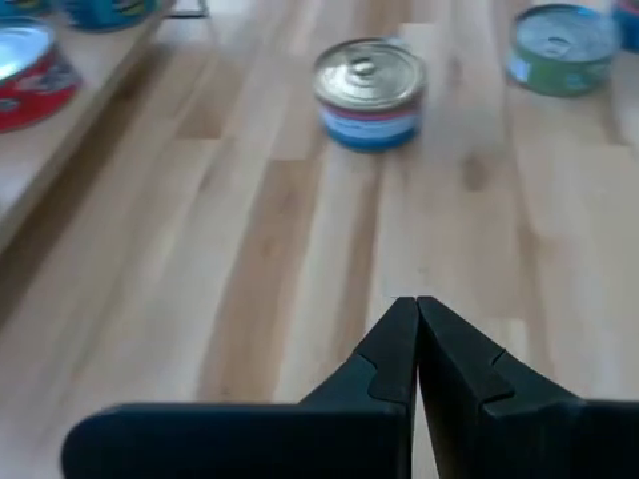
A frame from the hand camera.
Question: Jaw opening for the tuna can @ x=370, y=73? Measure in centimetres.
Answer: 7.4 centimetres

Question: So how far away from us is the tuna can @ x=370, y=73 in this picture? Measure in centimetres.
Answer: 29.8 centimetres

